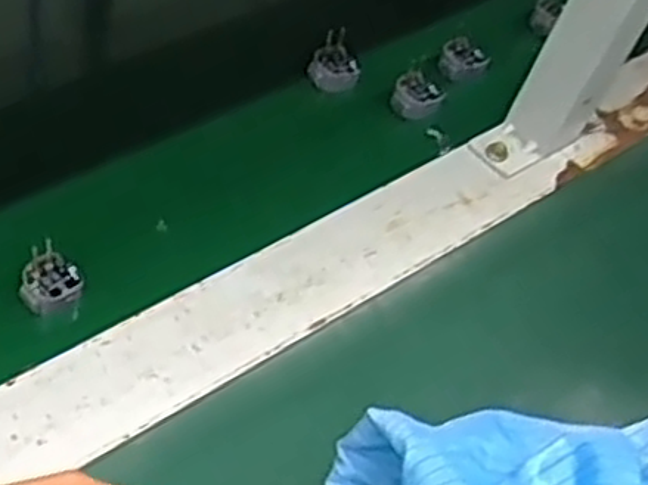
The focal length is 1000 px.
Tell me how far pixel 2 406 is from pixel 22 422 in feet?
0.04

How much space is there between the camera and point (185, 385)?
1.407ft

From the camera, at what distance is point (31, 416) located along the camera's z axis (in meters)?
0.40

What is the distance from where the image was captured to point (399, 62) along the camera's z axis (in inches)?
22.89

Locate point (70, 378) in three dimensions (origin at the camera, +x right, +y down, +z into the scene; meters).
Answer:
(-0.109, 0.058, 0.417)

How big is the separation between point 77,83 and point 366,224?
389 millimetres

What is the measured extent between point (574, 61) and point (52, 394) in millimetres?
311

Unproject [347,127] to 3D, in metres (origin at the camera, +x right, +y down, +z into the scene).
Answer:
(0.011, -0.065, 0.576)

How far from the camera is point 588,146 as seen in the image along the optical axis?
0.59m

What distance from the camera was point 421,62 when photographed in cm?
58.7

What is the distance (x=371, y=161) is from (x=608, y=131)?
0.14 meters

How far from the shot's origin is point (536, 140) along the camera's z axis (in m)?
0.57

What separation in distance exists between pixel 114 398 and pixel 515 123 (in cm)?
28.0

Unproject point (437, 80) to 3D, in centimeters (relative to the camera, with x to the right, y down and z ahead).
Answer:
(6.2, -9.3, 59.8)

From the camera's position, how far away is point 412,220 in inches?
20.64

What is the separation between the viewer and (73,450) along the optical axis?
0.40 m

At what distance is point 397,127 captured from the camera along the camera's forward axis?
1.924ft
